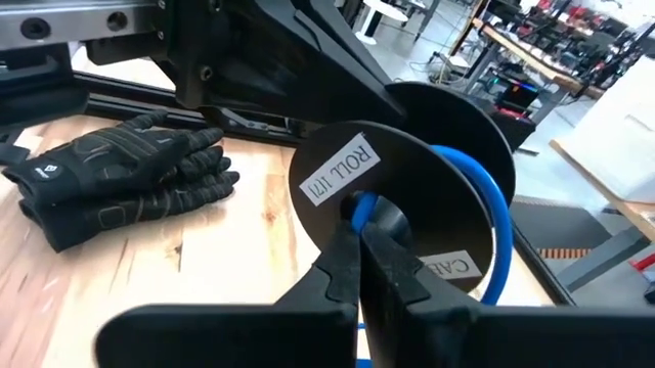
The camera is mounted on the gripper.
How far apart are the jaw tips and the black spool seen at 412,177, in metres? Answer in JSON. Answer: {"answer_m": 0.029}
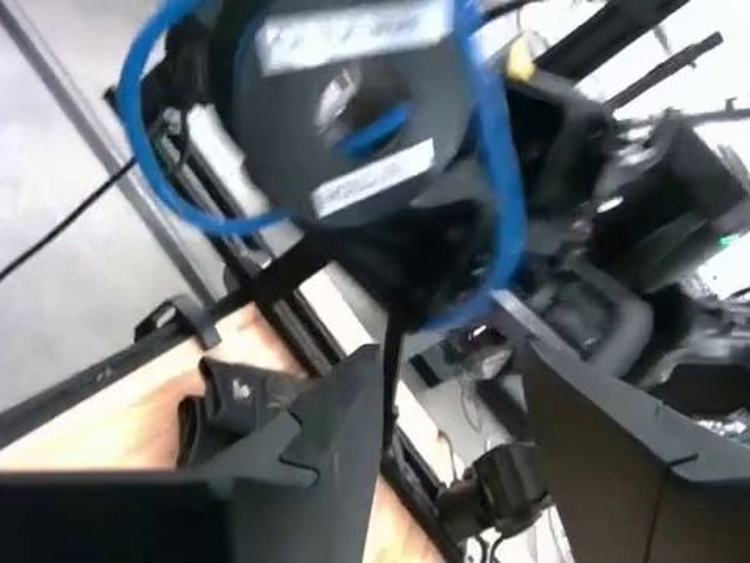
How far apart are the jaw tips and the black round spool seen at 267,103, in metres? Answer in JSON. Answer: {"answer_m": 0.072}
